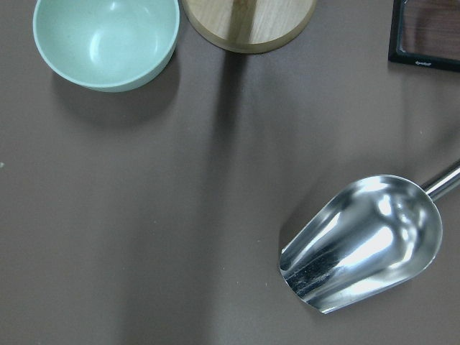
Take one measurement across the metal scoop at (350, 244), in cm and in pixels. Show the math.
Real size ≈ 15.3 cm
Opposite edges: (282, 275), (436, 206)
Size in the image = √((436 − 282)² + (275 − 206)²) = 169 px
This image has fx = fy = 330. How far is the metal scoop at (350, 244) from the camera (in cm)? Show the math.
Distance from the camera = focal length × real size / size in the image = 330 × 15.3 / 169 = 29.9 cm
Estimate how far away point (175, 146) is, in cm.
34.6
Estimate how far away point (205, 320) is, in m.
0.323
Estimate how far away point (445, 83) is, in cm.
35.6
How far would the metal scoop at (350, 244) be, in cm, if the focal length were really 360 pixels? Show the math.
Distance from the camera = focal length × real size / size in the image = 360 × 15.3 / 169 = 32.6 cm
